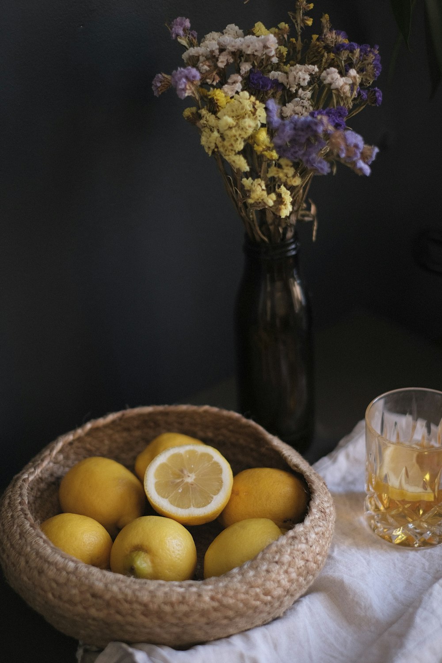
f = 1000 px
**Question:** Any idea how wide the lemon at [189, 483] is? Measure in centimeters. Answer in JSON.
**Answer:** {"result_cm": 6.0}

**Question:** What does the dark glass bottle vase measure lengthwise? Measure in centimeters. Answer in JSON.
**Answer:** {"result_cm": 16.7}

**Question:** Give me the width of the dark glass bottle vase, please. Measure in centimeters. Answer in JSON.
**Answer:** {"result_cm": 6.2}

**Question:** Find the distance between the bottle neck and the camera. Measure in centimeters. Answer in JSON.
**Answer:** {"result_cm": 80.2}

